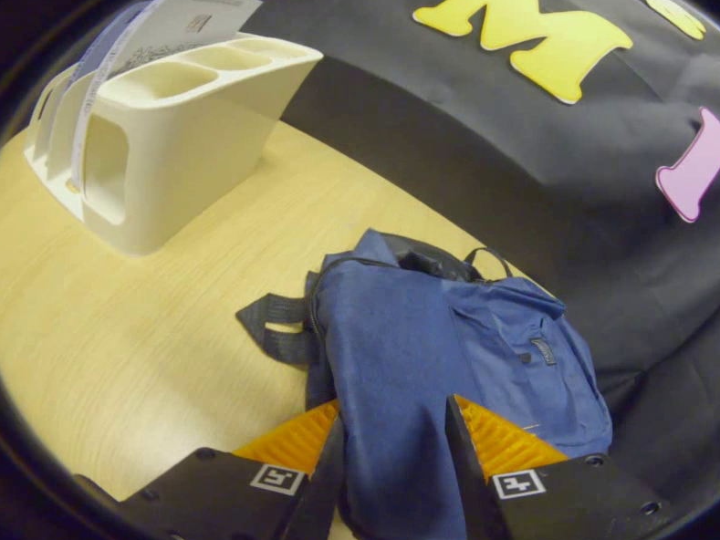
<question>Of the two, point (457, 117) and the schoolbag near (425, 368), which one is farther back?</question>
<answer>Point (457, 117).</answer>
<question>What's the distance from my viewpoint to point (441, 85) (centimeters)?</question>
<answer>43.0 centimetres.</answer>
<question>Tell me which of point (480, 467) and point (346, 382) sits nearer to the lens.</question>
<answer>Point (480, 467).</answer>
